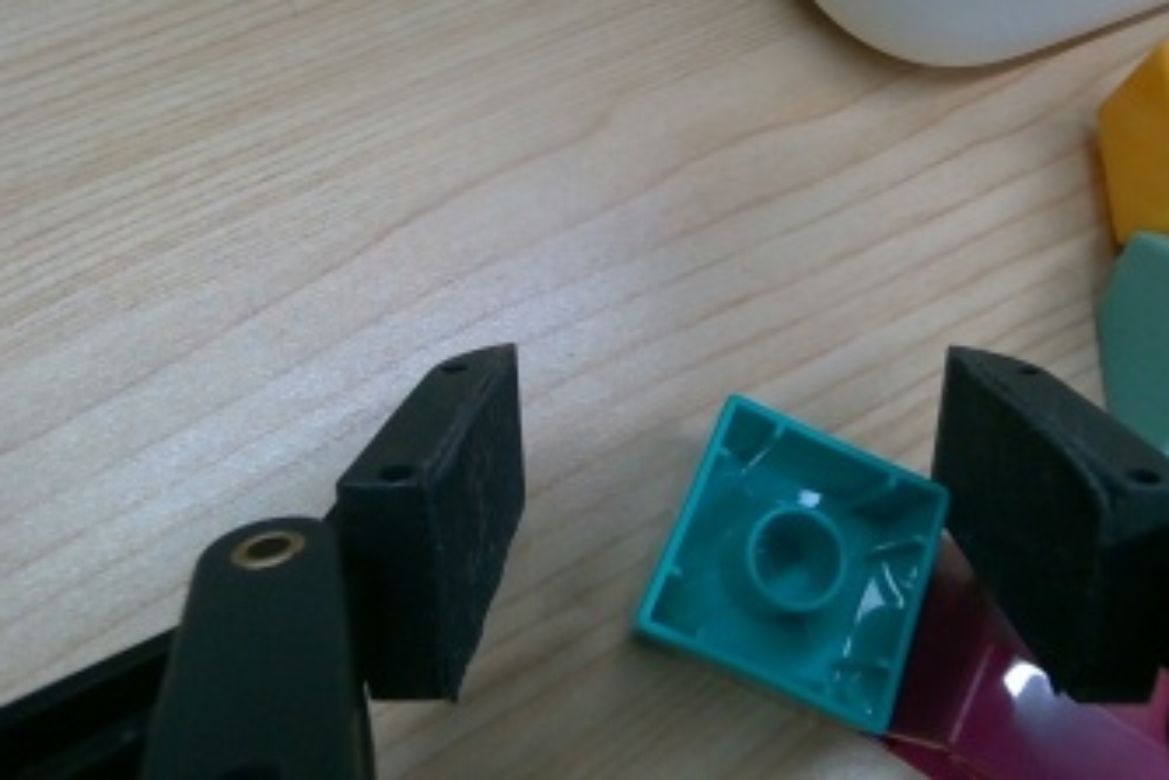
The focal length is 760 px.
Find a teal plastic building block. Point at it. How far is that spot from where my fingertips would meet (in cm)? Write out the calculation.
Where the fingertips would meet: pixel (719, 411), depth ≈ 11.4 cm
Teal plastic building block: pixel (796, 561), depth ≈ 8.7 cm
Forward = object depth - fingertip depth = 8.7 - 11.4 = -2.7 cm
Right of the fingertips ≈ 0.6 cm
Down from the fingertips ≈ 1.5 cm
Distance = √(forward² + right² + down²) = √((-2.7)² + 0.6² + 1.5²) = 3.1 cm
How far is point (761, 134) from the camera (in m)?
0.143
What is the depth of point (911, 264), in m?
0.137
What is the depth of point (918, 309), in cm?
13.4
